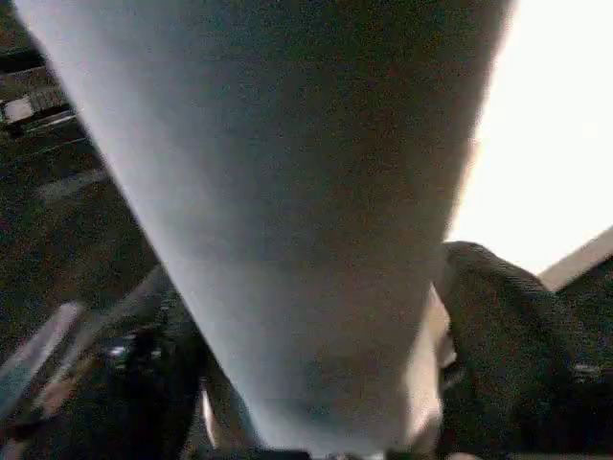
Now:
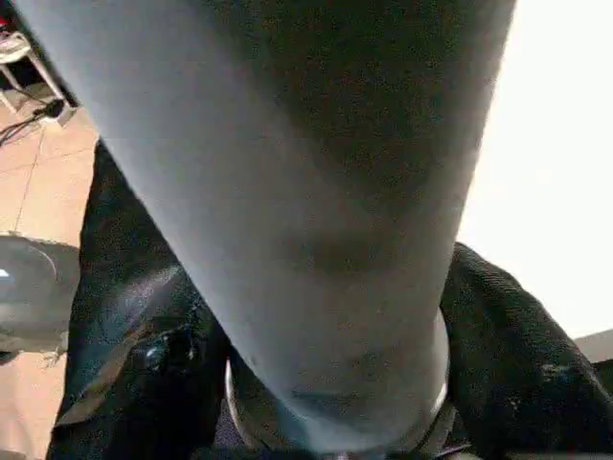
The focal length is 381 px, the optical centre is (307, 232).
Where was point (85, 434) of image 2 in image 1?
on the gripper
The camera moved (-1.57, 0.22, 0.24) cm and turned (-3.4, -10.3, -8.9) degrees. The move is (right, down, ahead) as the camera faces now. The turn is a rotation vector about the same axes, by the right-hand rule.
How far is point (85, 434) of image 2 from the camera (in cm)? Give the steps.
Match in image 1: it moves with the camera, so can't triangulate
Estimated depth ≈ 5.6 cm
